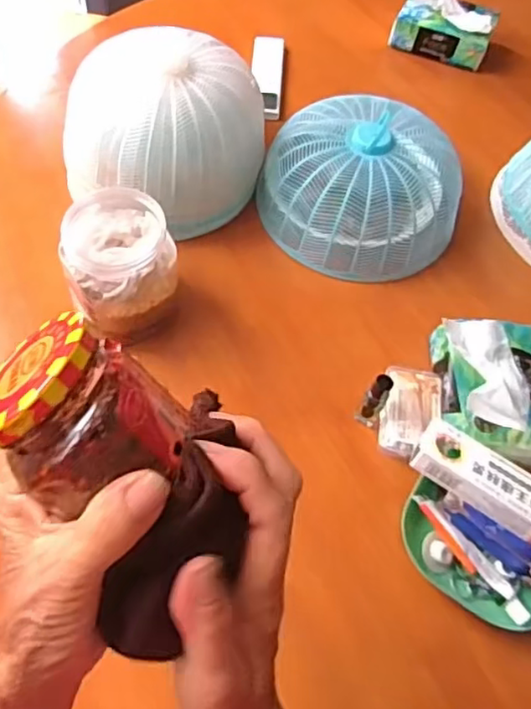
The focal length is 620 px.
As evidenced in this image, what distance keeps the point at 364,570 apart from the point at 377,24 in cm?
78.5

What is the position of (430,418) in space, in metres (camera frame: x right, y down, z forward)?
(0.145, 0.052, 0.621)

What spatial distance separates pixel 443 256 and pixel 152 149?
14.04 inches

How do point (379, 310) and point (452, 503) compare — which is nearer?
point (452, 503)

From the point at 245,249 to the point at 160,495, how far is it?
52.1 centimetres

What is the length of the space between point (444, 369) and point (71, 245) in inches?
15.23

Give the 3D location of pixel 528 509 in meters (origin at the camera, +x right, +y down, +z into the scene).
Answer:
(0.202, 0.116, 0.563)

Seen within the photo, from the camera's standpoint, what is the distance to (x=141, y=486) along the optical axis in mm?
242

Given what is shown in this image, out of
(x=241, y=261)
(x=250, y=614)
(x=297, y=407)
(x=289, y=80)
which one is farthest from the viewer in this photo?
(x=289, y=80)

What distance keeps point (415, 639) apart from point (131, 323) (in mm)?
365

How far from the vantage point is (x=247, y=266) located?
0.723 metres

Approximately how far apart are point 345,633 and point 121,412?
0.395 meters

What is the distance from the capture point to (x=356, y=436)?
644 mm

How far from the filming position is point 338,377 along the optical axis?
66.5cm

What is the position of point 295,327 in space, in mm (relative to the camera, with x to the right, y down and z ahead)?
(28, -34, 689)

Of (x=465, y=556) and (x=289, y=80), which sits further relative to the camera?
(x=289, y=80)

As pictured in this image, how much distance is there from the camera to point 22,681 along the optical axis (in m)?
0.261

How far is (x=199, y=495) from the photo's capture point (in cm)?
25.3

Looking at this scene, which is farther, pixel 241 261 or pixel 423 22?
pixel 423 22

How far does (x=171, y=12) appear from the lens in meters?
0.921

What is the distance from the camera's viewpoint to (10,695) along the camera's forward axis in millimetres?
262

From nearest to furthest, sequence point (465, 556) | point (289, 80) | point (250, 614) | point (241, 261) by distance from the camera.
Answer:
1. point (250, 614)
2. point (465, 556)
3. point (241, 261)
4. point (289, 80)

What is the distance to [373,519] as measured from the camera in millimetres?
608
